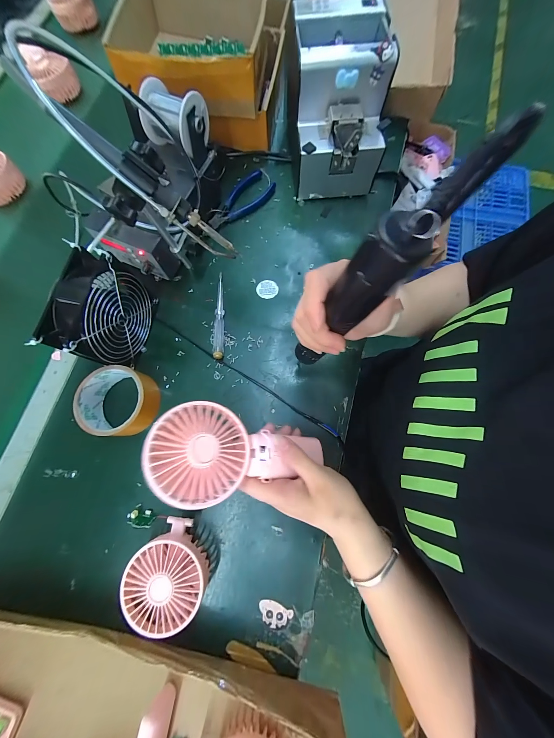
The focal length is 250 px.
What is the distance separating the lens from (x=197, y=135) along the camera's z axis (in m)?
0.338

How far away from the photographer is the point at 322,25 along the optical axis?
1.111 feet

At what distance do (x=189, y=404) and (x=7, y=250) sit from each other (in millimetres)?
530

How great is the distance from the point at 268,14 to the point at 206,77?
0.372 metres

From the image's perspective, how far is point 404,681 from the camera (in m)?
0.239

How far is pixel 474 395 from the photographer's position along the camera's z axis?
0.216 m

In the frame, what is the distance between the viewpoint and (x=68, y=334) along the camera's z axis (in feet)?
0.939

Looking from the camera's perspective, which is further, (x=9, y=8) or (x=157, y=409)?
(x=9, y=8)

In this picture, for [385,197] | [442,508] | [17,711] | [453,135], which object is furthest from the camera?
[453,135]

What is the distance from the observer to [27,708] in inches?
10.93

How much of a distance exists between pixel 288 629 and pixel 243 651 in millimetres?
56

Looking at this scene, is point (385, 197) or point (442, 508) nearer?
point (442, 508)

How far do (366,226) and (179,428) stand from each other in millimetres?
432

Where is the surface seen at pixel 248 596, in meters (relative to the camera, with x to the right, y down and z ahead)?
(-0.035, 0.274, 0.303)

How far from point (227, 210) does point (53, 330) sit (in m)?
0.315

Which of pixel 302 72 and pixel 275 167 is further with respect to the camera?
pixel 275 167

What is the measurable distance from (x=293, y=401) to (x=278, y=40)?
641mm

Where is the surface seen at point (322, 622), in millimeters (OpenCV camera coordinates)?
(166, 925, 922)

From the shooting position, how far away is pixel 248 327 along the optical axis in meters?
0.384

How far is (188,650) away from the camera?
28.3 cm

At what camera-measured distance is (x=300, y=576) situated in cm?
30.4

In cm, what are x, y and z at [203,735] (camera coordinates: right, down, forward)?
(-7.7, 38.6, 26.6)

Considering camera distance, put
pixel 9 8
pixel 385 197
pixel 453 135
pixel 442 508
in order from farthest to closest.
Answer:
pixel 453 135 > pixel 9 8 > pixel 385 197 > pixel 442 508
